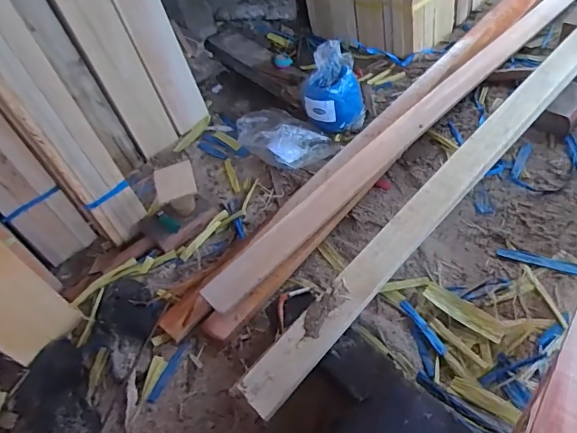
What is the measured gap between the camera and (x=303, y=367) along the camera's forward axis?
0.791 metres

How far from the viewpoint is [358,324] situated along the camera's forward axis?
3.013 ft

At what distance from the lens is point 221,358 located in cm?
95.9

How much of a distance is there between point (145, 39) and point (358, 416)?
1.113 metres

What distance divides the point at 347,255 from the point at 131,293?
522 mm

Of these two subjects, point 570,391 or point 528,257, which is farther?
point 528,257

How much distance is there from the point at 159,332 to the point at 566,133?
113.9 cm

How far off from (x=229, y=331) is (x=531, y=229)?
0.733 m

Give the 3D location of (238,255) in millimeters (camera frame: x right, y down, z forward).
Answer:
(-114, 90, 1087)

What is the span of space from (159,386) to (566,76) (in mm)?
1228

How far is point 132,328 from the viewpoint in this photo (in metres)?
1.052

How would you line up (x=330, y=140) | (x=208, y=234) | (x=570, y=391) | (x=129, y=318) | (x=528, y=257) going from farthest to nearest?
(x=330, y=140) > (x=208, y=234) > (x=129, y=318) > (x=528, y=257) > (x=570, y=391)

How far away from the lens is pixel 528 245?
983mm

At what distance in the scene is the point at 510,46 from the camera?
4.297ft

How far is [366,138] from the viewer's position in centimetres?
123.8

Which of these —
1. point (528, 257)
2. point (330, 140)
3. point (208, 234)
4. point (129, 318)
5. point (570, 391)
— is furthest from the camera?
point (330, 140)

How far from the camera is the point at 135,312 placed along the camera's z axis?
42.19 inches

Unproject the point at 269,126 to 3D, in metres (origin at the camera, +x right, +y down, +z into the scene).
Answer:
(-0.055, -0.288, 1.416)

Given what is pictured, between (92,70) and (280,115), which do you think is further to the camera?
(280,115)

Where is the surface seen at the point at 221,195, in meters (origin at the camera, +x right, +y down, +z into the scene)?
(-0.186, -0.061, 1.301)

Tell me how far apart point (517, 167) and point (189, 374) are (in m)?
0.930

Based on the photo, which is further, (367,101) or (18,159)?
(367,101)

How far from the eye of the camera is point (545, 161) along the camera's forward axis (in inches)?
43.38
